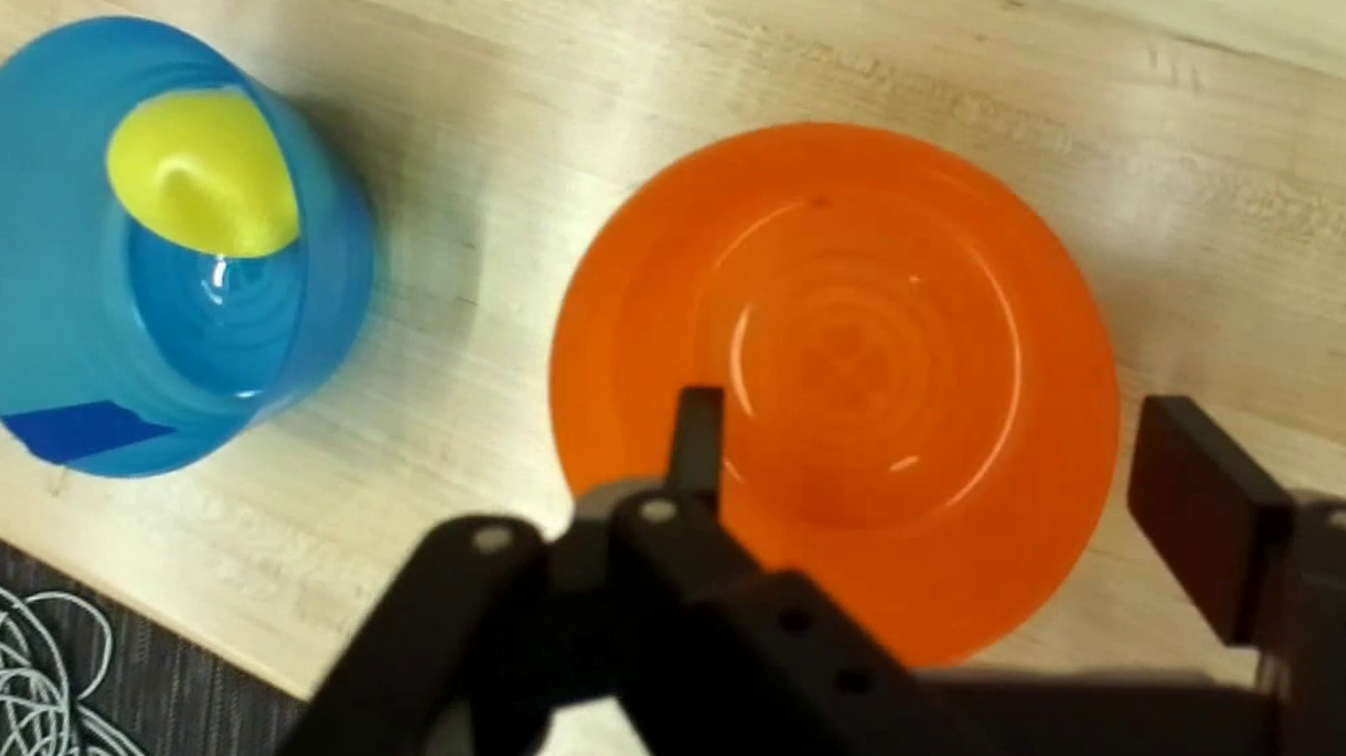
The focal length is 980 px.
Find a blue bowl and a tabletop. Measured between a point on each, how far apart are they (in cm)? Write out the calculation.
Blue bowl: at (27, 267), depth ~ 28.0 cm
Tabletop: at (1270, 106), depth ~ 22.9 cm
Gap across the image ~ 32.9 cm
Depth gap = 28.0 - 22.9 = 5.1 cm
Total distance = sqrt(gap across the image**2 + depth gap**2) = sqrt(32.9**2 + 5.1**2) = 33.3 cm
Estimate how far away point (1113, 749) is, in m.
0.09
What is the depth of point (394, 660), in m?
0.09
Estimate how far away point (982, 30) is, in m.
0.24
